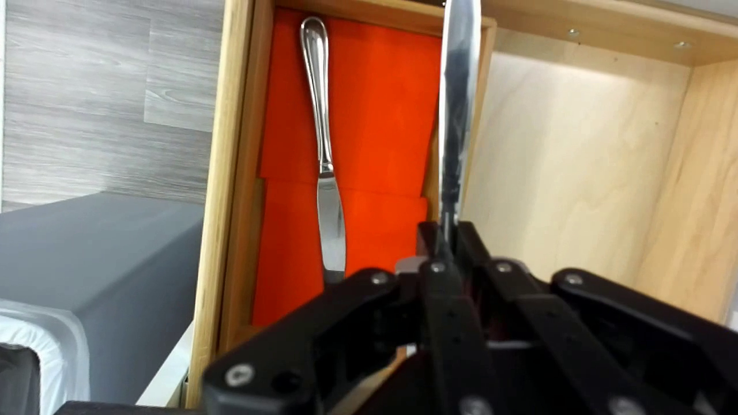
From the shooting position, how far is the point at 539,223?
37.2cm

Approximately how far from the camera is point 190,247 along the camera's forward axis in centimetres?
77.0

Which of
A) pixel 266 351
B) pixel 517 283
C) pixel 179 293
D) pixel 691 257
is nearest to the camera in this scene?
pixel 266 351

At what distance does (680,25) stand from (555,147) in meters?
0.117

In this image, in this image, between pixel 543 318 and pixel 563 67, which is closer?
pixel 543 318

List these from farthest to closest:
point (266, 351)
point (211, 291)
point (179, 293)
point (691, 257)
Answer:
point (179, 293)
point (691, 257)
point (211, 291)
point (266, 351)

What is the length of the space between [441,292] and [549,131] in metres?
0.293

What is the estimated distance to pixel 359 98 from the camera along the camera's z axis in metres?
0.318

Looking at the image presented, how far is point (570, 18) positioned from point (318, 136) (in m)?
0.197

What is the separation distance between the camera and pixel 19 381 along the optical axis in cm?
35.2

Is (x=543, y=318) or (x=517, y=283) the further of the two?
(x=517, y=283)

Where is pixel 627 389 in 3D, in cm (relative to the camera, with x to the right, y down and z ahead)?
(4.4, 3.1, 7.3)

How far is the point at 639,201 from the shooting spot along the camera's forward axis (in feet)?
1.241

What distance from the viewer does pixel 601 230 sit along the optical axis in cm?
37.9

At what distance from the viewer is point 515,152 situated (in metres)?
0.358

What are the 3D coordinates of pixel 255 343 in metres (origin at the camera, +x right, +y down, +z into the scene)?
(-0.026, 0.030, 0.093)

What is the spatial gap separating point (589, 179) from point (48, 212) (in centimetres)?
83.4

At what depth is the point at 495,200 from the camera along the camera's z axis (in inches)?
14.33

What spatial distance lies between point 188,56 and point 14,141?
440 millimetres

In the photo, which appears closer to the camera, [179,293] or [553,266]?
[553,266]

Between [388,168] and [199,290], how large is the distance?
161 millimetres

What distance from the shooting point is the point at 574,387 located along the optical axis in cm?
7.6

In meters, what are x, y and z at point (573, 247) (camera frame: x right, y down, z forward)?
(0.181, 0.035, 0.380)
